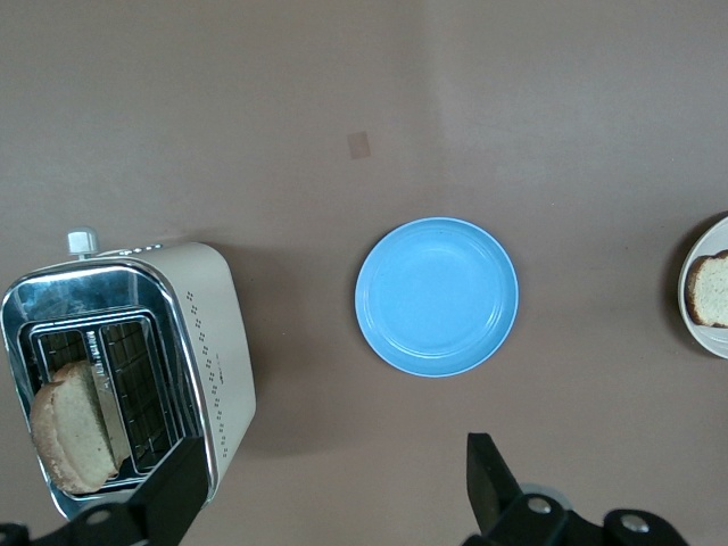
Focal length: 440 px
Question: i need the depth for pixel (x=133, y=152)
(Unit: cm) Round it.
Answer: 52

Question: i need the depth for pixel (x=419, y=408)
(Unit: cm) Round it.
Answer: 58

Question: i need the depth for pixel (x=269, y=66)
(Unit: cm) Round it.
Answer: 51

Question: i need the depth for pixel (x=486, y=447)
(Unit: cm) Round it.
Answer: 14

Question: i need the depth for pixel (x=589, y=147)
(Unit: cm) Round it.
Answer: 53

Question: i need the depth for pixel (x=556, y=157)
(Unit: cm) Round it.
Answer: 53

Question: Pixel (x=629, y=27) — depth (cm)? Round it.
Answer: 51

Question: What's the straight distance from pixel (x=269, y=66) over to pixel (x=556, y=157) (cm)? Round it.
Answer: 36

